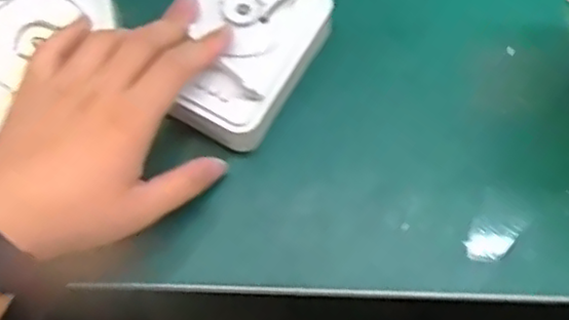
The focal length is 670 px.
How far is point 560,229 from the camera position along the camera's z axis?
47.0cm

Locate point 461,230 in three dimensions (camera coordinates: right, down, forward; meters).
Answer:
(0.124, 0.049, 0.464)

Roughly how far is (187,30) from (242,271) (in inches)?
6.57

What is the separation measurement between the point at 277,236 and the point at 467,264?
132mm

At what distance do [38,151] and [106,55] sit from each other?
0.076m

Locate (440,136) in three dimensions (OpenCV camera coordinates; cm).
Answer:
(11.1, -1.6, 47.7)

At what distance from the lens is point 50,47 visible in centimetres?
43.5

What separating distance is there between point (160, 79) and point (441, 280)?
23.1cm

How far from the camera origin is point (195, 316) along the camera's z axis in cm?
60.7

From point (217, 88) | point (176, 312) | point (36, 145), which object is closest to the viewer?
point (36, 145)

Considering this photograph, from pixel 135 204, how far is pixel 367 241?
15.9 centimetres

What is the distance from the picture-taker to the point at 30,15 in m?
0.467

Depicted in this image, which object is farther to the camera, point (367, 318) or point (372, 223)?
point (367, 318)

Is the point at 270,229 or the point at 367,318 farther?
the point at 367,318

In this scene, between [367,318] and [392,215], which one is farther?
[367,318]

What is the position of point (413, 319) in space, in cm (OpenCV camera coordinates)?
(11.8, 14.6, 61.1)

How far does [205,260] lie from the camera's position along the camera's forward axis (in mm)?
454

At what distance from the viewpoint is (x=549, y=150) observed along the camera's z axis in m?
0.482

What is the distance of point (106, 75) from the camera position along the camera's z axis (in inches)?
16.03

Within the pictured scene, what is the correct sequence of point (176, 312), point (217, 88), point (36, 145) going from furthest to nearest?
point (176, 312) → point (217, 88) → point (36, 145)

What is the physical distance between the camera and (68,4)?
472mm

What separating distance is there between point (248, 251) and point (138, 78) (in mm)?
138

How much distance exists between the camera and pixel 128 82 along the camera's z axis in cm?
41.0
